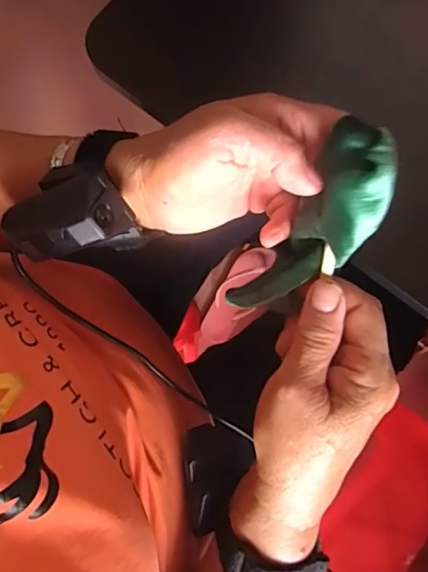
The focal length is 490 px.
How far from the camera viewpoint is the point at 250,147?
221 mm

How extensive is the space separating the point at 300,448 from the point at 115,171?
169mm

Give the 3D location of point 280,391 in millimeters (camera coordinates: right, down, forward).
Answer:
(33, 52, 250)

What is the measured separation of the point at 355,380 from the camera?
0.249 m

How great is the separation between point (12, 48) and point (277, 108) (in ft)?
3.888

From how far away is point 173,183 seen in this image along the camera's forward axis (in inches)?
9.39

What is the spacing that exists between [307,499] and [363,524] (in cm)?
37.5

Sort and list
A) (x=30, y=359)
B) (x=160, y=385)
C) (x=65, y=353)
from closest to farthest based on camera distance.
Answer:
(x=30, y=359) < (x=65, y=353) < (x=160, y=385)

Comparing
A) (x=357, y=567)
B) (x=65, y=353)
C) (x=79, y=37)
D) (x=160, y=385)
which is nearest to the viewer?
(x=65, y=353)

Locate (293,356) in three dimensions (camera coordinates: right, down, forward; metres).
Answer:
(0.041, 0.035, 0.253)

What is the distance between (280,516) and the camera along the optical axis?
0.264 metres

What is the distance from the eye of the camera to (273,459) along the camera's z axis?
25.7 centimetres

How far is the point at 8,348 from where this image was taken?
0.239m

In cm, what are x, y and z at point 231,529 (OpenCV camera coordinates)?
(1.0, 13.6, 28.9)

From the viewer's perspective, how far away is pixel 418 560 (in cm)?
55.0

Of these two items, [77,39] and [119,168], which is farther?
[77,39]

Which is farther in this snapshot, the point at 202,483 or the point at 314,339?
the point at 202,483

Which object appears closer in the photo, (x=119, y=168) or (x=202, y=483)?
(x=119, y=168)

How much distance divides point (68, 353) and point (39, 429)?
0.057 m

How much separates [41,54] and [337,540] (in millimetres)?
1191

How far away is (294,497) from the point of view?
0.259m

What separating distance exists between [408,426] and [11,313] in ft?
1.803

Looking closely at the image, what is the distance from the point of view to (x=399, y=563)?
0.555 meters
